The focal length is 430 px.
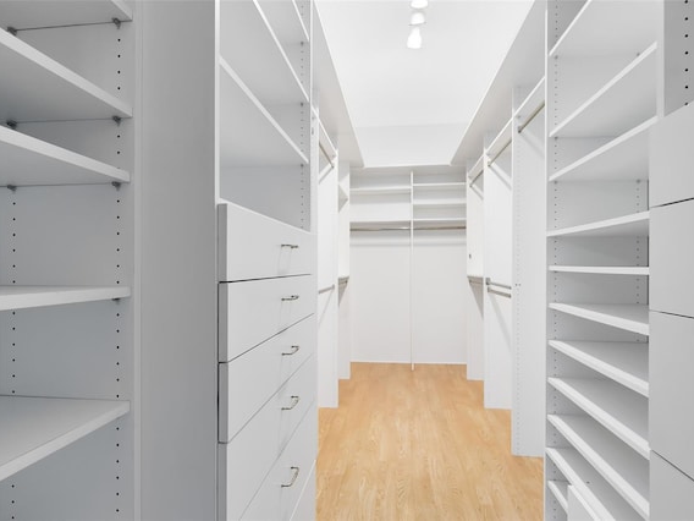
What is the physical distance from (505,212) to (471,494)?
199 cm

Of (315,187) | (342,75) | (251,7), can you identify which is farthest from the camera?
(342,75)

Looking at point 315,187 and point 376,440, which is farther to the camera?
point 376,440

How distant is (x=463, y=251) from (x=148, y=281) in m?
4.01

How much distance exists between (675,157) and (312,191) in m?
1.22

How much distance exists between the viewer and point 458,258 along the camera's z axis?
458cm

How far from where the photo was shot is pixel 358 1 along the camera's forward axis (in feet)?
8.29

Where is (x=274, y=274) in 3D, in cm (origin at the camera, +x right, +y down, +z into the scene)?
(-21, 4, 123)

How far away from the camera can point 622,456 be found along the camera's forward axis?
1.33m

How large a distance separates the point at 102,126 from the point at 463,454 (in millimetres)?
2400

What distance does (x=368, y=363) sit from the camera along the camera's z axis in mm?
4671

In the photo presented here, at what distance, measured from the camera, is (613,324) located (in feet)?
4.01

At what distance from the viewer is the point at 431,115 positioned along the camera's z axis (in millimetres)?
4289

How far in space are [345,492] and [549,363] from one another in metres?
1.13

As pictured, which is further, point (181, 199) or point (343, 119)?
point (343, 119)

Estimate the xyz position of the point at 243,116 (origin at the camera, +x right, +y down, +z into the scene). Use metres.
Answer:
(-0.29, -0.41, 1.22)

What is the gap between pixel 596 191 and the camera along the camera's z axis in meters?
1.68

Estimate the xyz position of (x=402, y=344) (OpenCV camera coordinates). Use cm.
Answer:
(61, 91, 466)

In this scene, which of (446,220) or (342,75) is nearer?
(342,75)

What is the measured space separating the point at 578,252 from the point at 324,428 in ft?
6.53

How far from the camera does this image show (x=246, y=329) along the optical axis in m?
1.02

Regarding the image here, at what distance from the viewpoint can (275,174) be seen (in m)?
1.75

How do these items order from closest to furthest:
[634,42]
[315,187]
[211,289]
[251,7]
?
[211,289] → [251,7] → [634,42] → [315,187]
